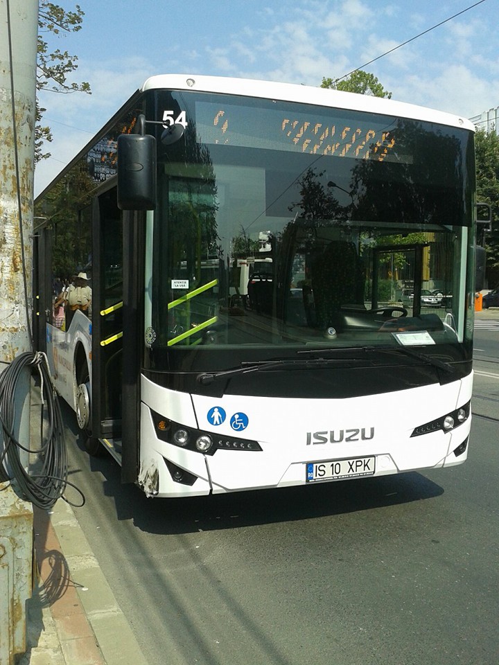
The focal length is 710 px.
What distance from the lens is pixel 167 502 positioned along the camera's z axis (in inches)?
224

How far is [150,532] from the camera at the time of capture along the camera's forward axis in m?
5.11

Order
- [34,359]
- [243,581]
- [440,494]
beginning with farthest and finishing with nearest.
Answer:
[440,494]
[243,581]
[34,359]

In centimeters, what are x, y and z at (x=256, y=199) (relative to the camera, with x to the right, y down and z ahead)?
(5, -89, 473)

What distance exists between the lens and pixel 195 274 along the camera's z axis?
4.61 m

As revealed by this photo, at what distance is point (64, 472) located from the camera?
357cm

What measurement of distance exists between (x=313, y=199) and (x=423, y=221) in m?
0.89

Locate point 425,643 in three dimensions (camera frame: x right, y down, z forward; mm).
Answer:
(876, 1554, 3529)

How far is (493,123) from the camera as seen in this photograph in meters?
57.3

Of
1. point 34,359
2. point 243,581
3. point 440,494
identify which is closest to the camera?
point 34,359

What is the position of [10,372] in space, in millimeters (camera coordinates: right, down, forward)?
(-1080, 180, 3191)

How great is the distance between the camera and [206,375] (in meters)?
4.50

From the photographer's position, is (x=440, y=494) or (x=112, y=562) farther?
(x=440, y=494)

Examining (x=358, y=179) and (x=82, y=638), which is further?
(x=358, y=179)

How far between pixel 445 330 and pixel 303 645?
2.64m

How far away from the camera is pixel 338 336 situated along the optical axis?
4957 millimetres

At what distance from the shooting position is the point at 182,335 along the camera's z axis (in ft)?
15.0

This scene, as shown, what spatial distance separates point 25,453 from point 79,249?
4.22m

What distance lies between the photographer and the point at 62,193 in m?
8.06

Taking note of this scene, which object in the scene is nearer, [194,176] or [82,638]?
[82,638]

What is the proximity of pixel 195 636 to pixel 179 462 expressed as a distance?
114cm

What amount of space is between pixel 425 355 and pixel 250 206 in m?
1.65

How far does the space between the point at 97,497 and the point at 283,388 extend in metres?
2.27
